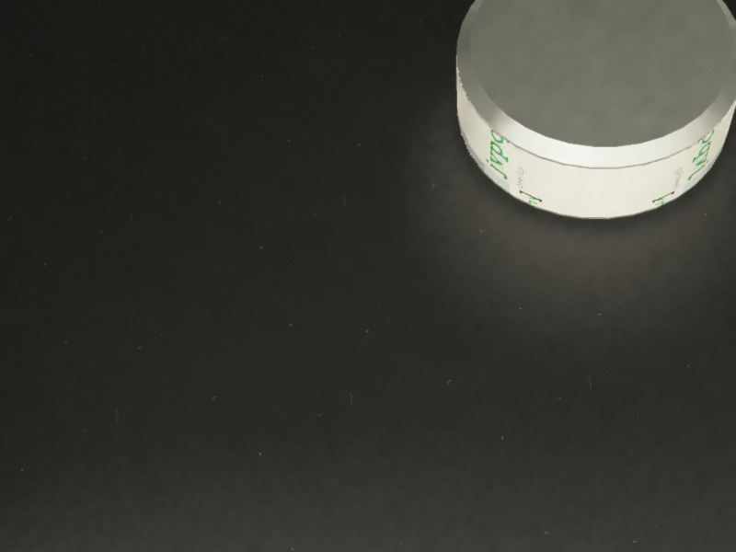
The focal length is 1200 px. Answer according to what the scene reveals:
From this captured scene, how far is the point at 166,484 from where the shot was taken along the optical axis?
13.17 inches

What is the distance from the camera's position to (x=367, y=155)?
38.5 cm

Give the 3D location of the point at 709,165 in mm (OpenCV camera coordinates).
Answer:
(103, -34, 363)

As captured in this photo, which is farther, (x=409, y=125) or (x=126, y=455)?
(x=409, y=125)

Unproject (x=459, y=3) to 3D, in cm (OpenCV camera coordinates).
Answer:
(3.2, -9.4, 41.4)

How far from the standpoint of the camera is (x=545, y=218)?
368mm

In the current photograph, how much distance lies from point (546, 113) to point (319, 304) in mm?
87

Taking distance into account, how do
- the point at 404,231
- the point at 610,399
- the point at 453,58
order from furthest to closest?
1. the point at 453,58
2. the point at 404,231
3. the point at 610,399

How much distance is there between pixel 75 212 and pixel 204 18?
0.285 ft

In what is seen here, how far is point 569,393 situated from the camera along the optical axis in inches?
13.32

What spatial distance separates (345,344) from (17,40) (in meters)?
0.171

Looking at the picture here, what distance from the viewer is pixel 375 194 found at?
0.377 m

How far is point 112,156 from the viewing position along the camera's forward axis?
1.290 feet

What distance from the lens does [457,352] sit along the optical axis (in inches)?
13.68

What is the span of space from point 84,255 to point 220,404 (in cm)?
7.0

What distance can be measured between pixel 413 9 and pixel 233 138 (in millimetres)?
79

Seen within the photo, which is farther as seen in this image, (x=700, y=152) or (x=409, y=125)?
(x=409, y=125)

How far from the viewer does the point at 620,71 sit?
0.350m

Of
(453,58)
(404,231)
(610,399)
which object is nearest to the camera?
(610,399)

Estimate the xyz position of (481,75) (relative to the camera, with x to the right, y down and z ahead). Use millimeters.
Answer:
(33, -59, 353)

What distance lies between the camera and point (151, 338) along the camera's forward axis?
358 mm

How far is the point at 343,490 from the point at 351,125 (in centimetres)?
12.5
